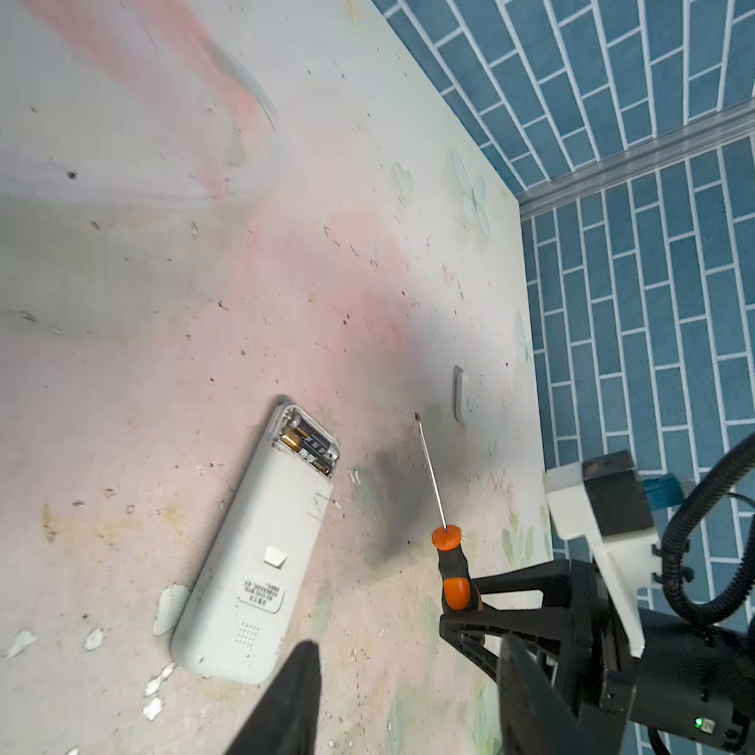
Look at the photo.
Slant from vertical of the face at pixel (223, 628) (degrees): 87
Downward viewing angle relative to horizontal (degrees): 36
